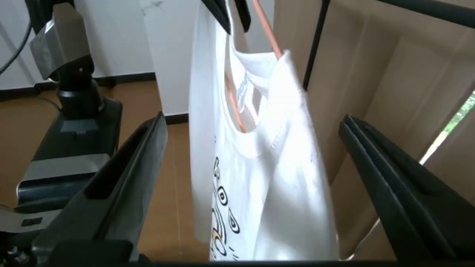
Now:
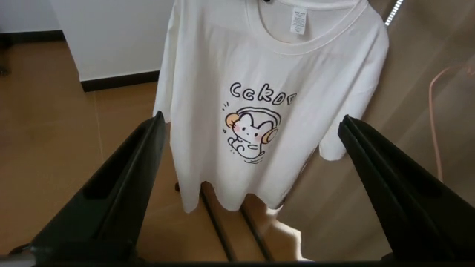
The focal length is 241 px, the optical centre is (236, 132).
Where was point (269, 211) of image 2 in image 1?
hidden
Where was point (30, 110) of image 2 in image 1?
[124, 138]
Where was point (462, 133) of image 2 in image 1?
out of view
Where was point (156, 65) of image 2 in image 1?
hidden
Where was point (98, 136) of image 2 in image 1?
[173, 165]
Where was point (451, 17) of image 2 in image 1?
out of view
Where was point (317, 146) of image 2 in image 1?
hidden
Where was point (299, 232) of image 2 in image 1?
out of view
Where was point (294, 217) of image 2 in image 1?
out of view
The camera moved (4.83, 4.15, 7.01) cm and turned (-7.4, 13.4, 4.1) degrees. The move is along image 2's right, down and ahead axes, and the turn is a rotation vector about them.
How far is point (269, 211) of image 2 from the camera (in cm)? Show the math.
Same point in image 1: hidden, so can't triangulate
Depth ≈ 135.4 cm
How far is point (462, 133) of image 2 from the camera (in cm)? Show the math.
Same point in image 1: out of view, so can't triangulate
Depth ≈ 51.2 cm
